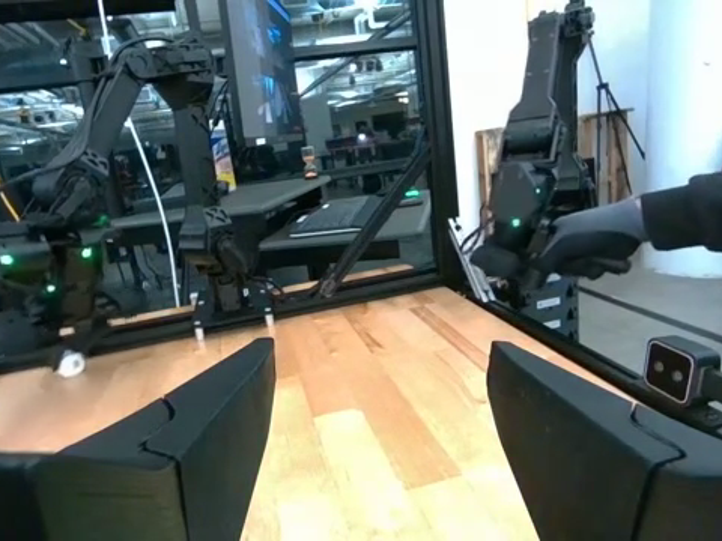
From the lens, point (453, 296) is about 79.4 cm away.
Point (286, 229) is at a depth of 113.9 cm.
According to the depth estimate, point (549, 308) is 89.5 cm from the camera.
